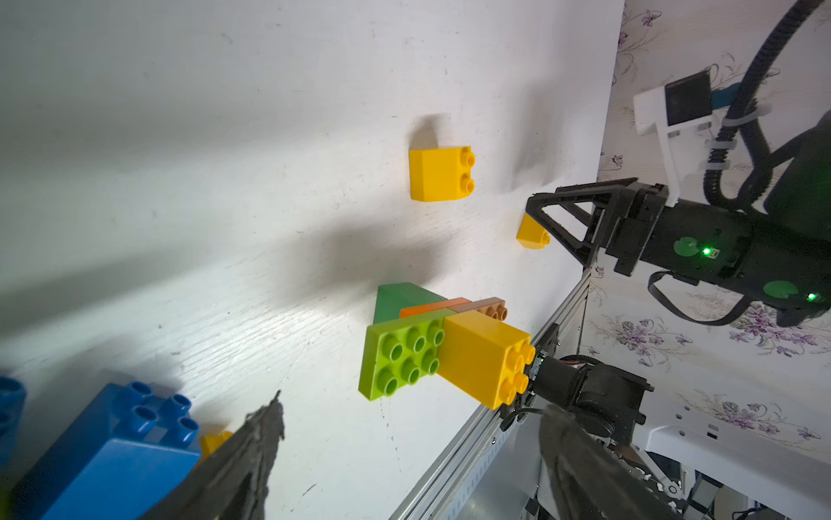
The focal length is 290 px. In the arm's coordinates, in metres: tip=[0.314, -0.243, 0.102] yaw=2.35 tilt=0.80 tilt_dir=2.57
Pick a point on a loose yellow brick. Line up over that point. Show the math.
Loose yellow brick: pixel (440, 174)
Going straight down, the gripper lands at: (287, 316)
Gap right in the image ≈ 0.101 m
Gap up in the image ≈ 0.067 m
Image right, in the arm's axes = (cos(yaw), sin(yaw)) = (cos(2.35), sin(2.35)) = (-0.703, 0.711)
Image up, in the arm's axes = (-sin(yaw), cos(yaw)) = (-0.711, -0.703)
Move = gap right * image right + gap up * image up = 0.101 * (-0.703, 0.711) + 0.067 * (-0.711, -0.703) = (-0.119, 0.025) m
Target = tip + move = (0.314, -0.243) + (-0.119, 0.025) = (0.195, -0.218) m
Length of the move = sqrt((-0.119)^2 + 0.025^2) = 0.122 m
Lined up to begin with (within 0.02 m)? 0.122 >= 0.02, so no
